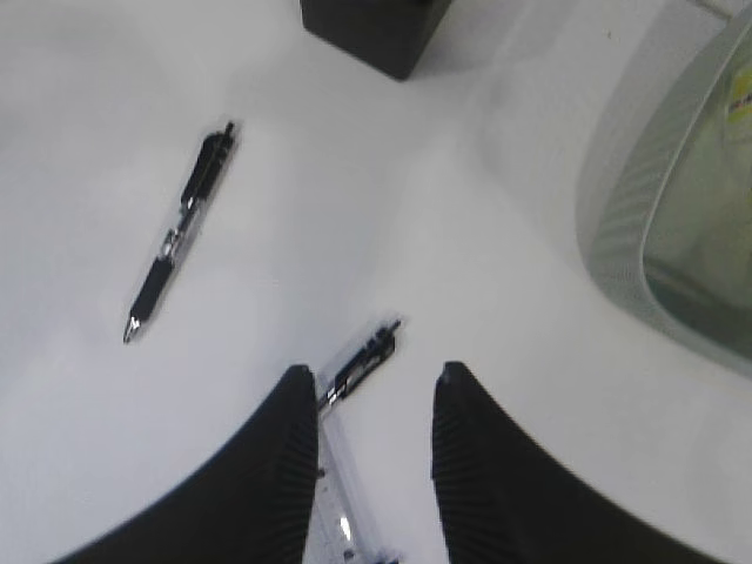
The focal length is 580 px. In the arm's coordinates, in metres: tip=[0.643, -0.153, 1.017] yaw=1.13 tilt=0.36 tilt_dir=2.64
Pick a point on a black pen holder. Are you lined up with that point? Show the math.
Black pen holder: pixel (388, 34)
Going straight down, the gripper lands at: (358, 277)
Offset right in the image ≈ 0.016 m
Offset up in the image ≈ 0.132 m
Image right, in the arm's axes = (cos(yaw), sin(yaw)) = (cos(1.13), sin(1.13)) = (0.427, 0.904)
Image up, in the arm's axes = (-sin(yaw), cos(yaw)) = (-0.904, 0.427)
Move = offset right × image right + offset up × image up = 0.016 × (0.427, 0.904) + 0.132 × (-0.904, 0.427) = (-0.112, 0.071) m
Target = tip + move = (0.643, -0.153) + (-0.112, 0.071) = (0.531, -0.082) m
Distance to move = √((-0.112)² + 0.071²) = 0.133 m
Lined up (within 0.02 m)? 0.133 ≥ 0.02, so no
